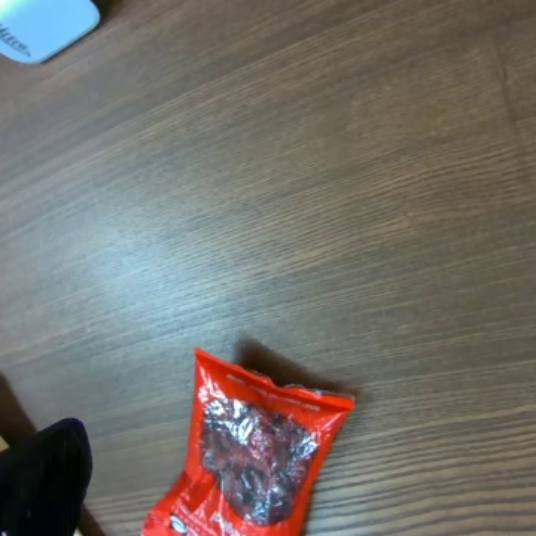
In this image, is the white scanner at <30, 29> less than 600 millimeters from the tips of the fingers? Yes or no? yes
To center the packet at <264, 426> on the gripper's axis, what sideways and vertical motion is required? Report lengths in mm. left by 38 millimeters; down by 153 millimeters
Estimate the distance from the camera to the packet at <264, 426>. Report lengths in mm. about 313 millimeters
